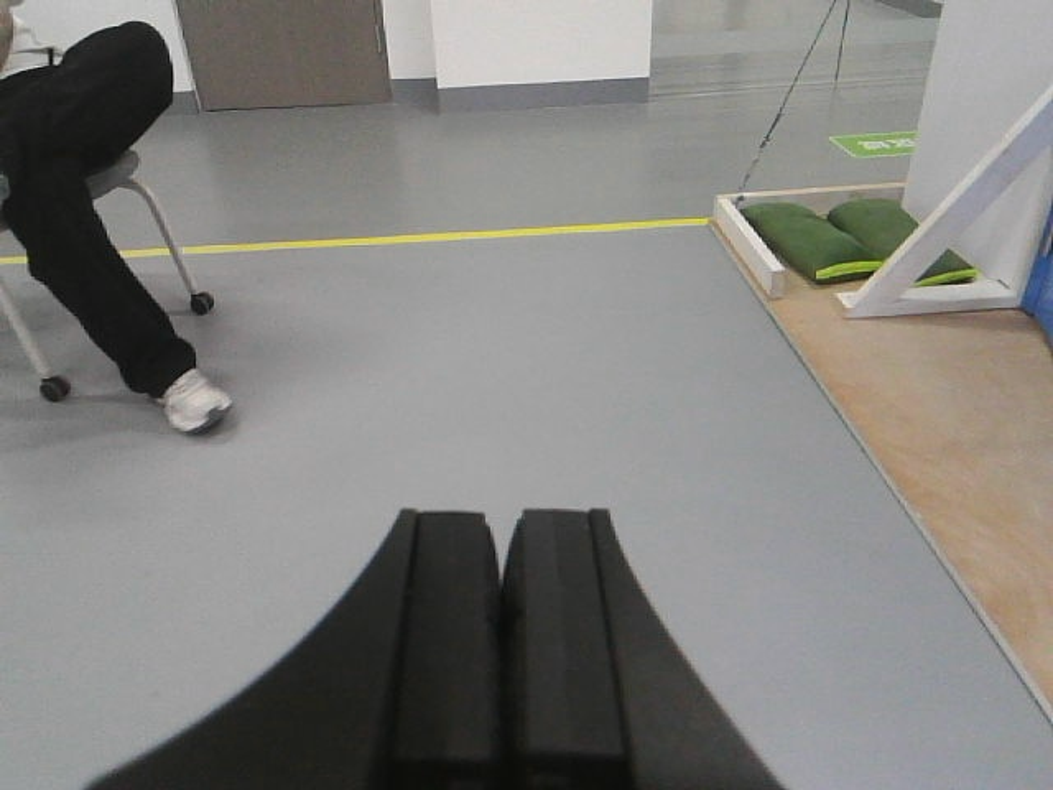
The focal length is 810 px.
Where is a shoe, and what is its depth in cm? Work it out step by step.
Pixel: (194, 404)
Edge pixels: (173, 384), (213, 423)
Size in the image = √((213 − 173)² + (423 − 384)²) = 56 px
Physical size ≈ 12.1 cm
Depth = focal length × physical size ÷ size in the image = 810 × 12.1 ÷ 56 = 175.0 cm
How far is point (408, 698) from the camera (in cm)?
9.4
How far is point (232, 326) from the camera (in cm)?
212.1
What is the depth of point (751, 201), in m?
2.42
